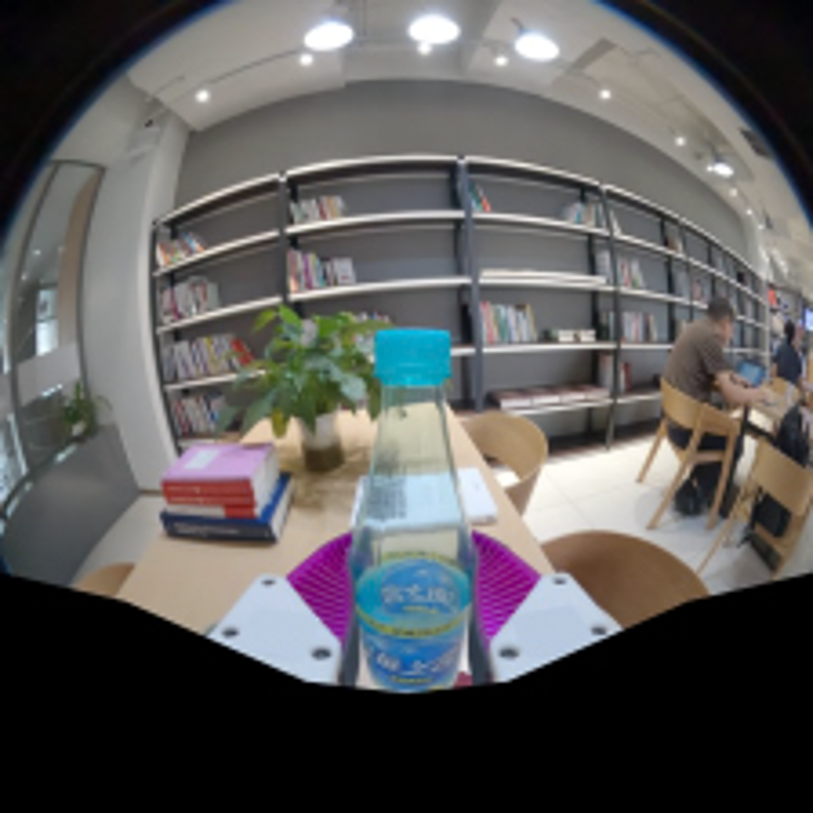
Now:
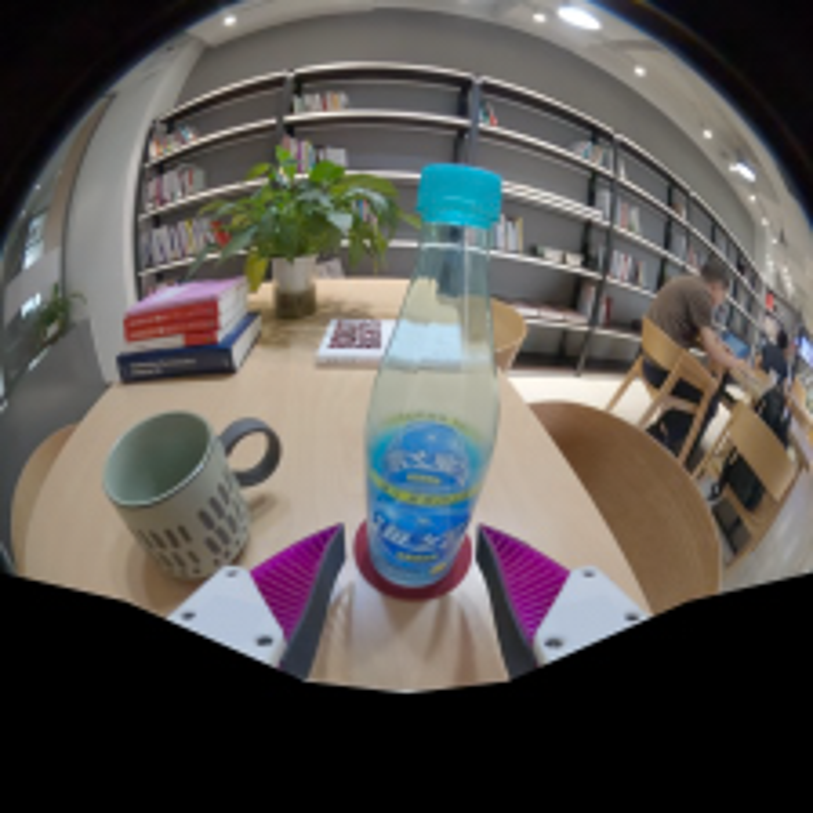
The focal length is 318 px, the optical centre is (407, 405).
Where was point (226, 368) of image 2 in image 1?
[267, 537]
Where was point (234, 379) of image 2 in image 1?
[276, 548]
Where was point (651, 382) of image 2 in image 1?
[677, 444]
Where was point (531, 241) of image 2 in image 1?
[543, 325]
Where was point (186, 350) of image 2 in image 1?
[228, 520]
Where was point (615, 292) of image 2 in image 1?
[631, 355]
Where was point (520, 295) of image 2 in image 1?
[541, 383]
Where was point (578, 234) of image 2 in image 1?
[587, 304]
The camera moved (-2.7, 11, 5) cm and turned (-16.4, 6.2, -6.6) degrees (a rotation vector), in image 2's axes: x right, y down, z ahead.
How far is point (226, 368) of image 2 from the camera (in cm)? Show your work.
Same point in image 1: (267, 537)
Lens distortion: too large to triangulate
Estimated depth ~ 41.0 cm
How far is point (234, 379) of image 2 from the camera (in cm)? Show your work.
Same point in image 1: (276, 548)
Lens distortion: too large to triangulate
Estimated depth ~ 40.9 cm
